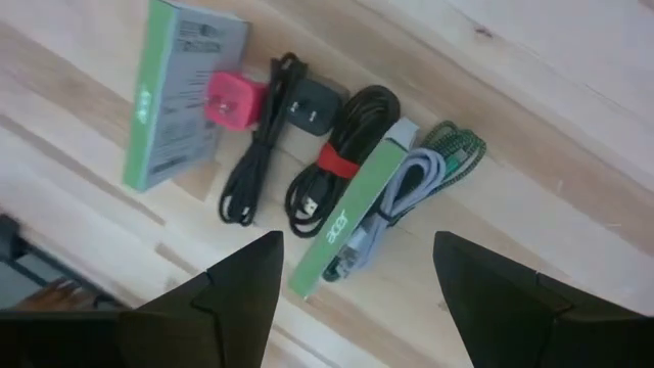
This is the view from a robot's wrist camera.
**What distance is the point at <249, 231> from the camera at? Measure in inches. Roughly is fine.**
12 inches, roughly.

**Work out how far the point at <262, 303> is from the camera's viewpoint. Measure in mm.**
About 83 millimetres from the camera.

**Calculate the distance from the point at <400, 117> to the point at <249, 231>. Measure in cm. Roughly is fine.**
Roughly 17 centimetres in a straight line.

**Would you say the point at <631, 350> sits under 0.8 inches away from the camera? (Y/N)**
N

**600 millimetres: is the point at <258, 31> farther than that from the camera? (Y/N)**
N

